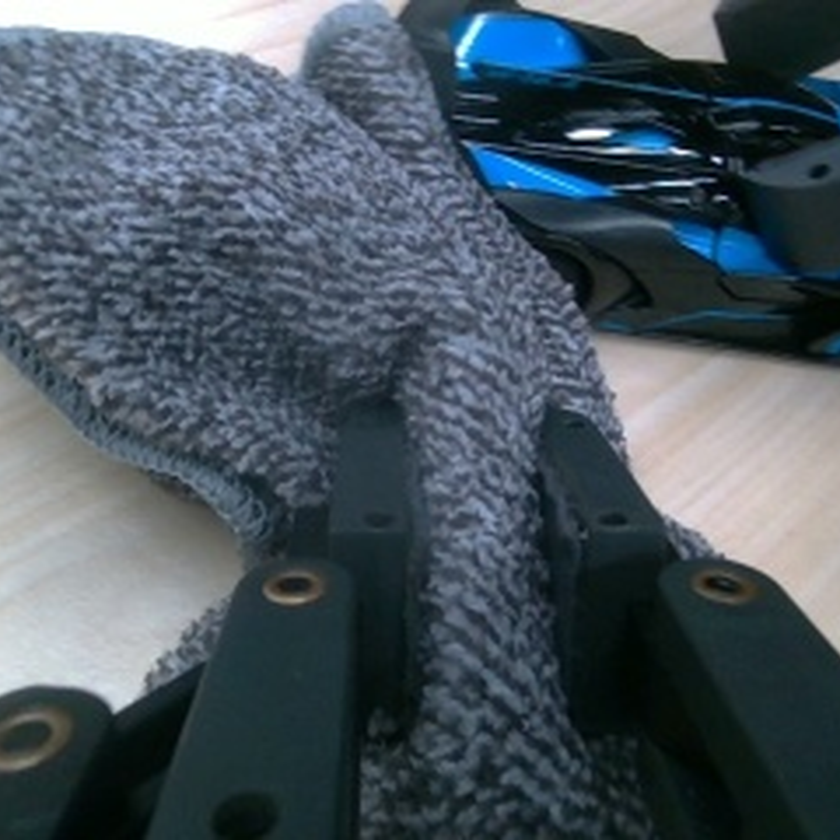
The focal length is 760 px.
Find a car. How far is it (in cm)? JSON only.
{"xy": [614, 134], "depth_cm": 14.2}
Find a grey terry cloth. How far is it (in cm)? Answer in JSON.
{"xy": [211, 232], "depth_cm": 8.3}
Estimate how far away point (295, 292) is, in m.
0.086
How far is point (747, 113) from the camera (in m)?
0.146
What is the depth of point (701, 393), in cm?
15.3
